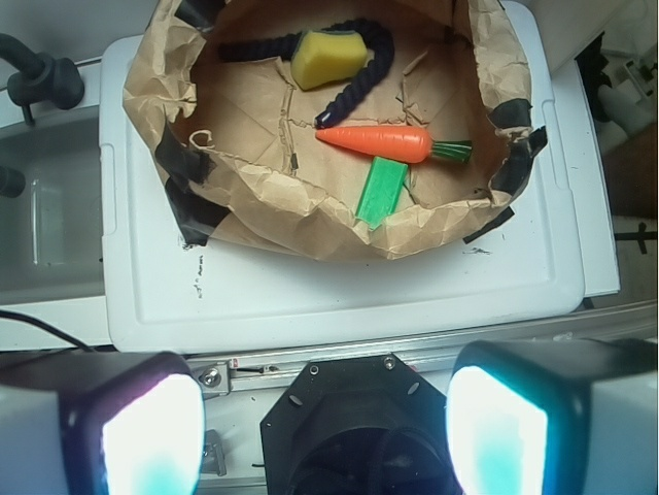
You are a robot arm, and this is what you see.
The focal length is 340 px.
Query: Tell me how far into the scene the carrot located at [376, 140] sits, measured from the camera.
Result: It's 28.8 centimeters away.
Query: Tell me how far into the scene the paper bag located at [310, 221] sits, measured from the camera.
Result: It's 19.0 centimeters away.
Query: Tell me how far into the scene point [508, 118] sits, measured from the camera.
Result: It's 19.6 centimeters away.
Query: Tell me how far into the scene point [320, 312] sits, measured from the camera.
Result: It's 29.6 centimeters away.
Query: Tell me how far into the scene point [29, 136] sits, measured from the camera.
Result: It's 33.8 centimeters away.
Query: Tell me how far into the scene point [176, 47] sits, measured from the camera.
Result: It's 21.4 centimeters away.
